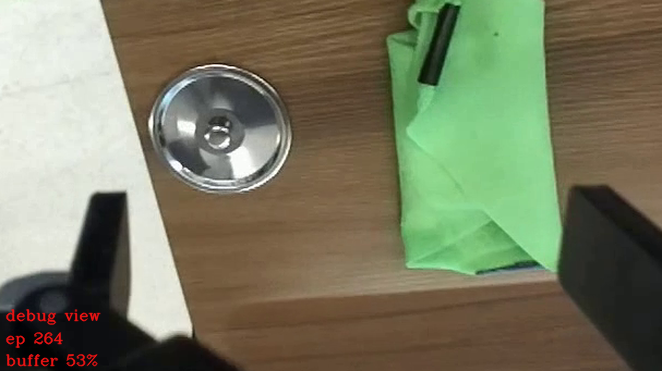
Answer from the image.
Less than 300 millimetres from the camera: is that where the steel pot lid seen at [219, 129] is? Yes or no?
No.
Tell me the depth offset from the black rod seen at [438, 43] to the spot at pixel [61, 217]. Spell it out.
One thousand seventeen millimetres.
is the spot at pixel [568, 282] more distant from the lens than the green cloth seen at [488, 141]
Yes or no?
No.
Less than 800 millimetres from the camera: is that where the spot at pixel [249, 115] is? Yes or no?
Yes.
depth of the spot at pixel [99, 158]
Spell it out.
One thousand four hundred fifty-two millimetres.
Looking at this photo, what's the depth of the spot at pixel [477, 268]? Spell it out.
Five hundred ninety-eight millimetres.
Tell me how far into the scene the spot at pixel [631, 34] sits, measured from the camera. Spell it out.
Five hundred twenty-one millimetres.
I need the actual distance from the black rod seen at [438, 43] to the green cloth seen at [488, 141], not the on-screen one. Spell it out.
Seventy-eight millimetres.
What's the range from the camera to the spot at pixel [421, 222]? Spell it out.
Five hundred eighty-three millimetres.
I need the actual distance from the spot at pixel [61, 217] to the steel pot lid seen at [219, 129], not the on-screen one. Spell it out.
One thousand sixty-five millimetres.
